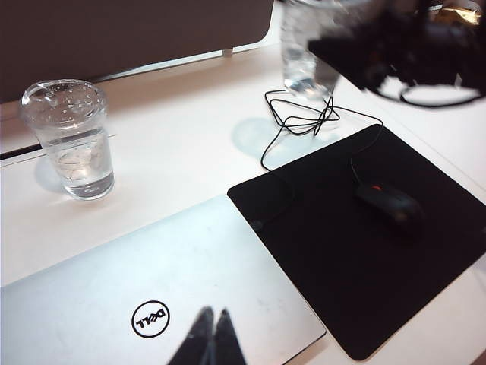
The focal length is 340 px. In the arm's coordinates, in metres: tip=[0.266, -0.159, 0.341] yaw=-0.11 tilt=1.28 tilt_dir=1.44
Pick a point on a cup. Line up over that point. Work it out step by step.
Cup: at (301, 46)
Where the gripper would land: below the picture
Error right in the picture ~ 0.069 m
Error up in the picture ~ 0.344 m
Picture right, in the arm's axes = (cos(yaw), sin(yaw)) = (cos(-0.11), sin(-0.11)) = (0.994, -0.110)
Picture up, in the arm's axes = (-sin(yaw), cos(yaw)) = (0.110, 0.994)
Move = error right * picture right + error up * picture up = 0.069 * (0.994, -0.110) + 0.344 * (0.110, 0.994) = (0.106, 0.334) m
New position = tip + move = (0.266, -0.159) + (0.106, 0.334) = (0.372, 0.175) m
Length of the move = sqrt(0.106**2 + 0.334**2) = 0.350 m
Already lined up (within 0.02 m)? 0.350 >= 0.02, so no
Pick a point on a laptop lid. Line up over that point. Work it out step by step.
Laptop lid: at (92, 288)
Where the gripper would land: below the picture
Error right in the picture ~ -0.149 m
Error up in the picture ~ 0.151 m
Picture right, in the arm's axes = (cos(yaw), sin(yaw)) = (cos(-0.11), sin(-0.11)) = (0.994, -0.110)
Picture up, in the arm's axes = (-sin(yaw), cos(yaw)) = (0.110, 0.994)
Move = error right * picture right + error up * picture up = -0.149 * (0.994, -0.110) + 0.151 * (0.110, 0.994) = (-0.131, 0.166) m
New position = tip + move = (0.266, -0.159) + (-0.131, 0.166) = (0.135, 0.007) m
Length of the move = sqrt((-0.131)**2 + 0.166**2) = 0.211 m
Already lined up (within 0.02 m)? 0.211 >= 0.02, so no
